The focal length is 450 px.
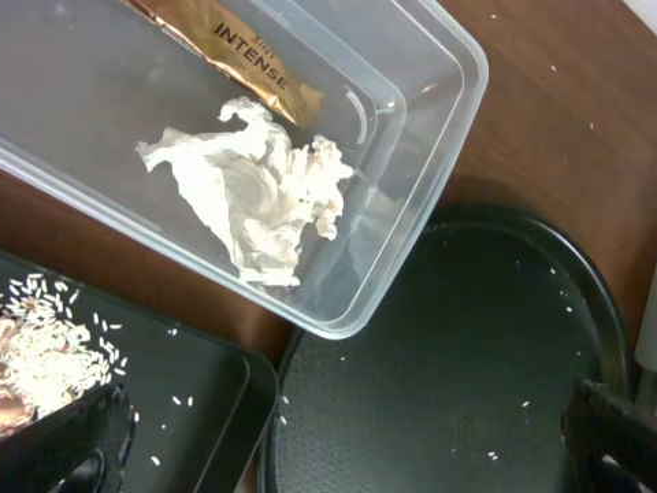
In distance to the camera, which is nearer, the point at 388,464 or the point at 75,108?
the point at 75,108

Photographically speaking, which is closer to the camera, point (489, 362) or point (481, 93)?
point (481, 93)

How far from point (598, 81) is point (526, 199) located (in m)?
0.160

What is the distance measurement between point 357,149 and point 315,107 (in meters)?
0.047

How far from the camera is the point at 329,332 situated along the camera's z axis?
0.215m

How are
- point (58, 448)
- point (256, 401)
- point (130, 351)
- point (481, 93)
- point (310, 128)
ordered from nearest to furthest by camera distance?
point (58, 448) → point (481, 93) → point (130, 351) → point (256, 401) → point (310, 128)

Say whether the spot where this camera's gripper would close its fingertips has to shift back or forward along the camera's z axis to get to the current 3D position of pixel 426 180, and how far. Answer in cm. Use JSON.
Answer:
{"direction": "forward", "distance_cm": 14.8}

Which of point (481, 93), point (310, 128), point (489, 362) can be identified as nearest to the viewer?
point (481, 93)

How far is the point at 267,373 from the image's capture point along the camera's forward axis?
29.4 cm

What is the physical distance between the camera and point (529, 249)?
390mm

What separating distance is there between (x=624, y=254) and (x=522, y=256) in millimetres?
149

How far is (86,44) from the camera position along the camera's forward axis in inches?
10.58

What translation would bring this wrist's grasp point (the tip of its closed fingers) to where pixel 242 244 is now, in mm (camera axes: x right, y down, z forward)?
(-52, -35, 158)

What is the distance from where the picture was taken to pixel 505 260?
15.02 inches

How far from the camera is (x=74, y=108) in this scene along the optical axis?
0.266 m

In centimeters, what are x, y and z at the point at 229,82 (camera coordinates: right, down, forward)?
(-6.4, -10.7, 29.4)

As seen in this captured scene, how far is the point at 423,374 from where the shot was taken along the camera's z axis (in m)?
0.351

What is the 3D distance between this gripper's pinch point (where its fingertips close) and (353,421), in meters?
0.253

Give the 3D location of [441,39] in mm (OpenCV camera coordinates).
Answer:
(65, -120, 252)

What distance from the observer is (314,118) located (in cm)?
31.7

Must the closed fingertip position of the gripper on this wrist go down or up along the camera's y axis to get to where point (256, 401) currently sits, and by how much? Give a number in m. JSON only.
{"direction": "down", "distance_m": 0.068}

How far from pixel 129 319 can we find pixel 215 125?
132 millimetres

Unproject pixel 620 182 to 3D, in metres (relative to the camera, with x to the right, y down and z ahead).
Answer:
(0.304, -0.066, 0.444)

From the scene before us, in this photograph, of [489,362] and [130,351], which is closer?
[130,351]

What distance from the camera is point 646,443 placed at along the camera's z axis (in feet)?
0.221

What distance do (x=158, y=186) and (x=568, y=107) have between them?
1.242 feet

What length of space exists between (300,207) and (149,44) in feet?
0.451
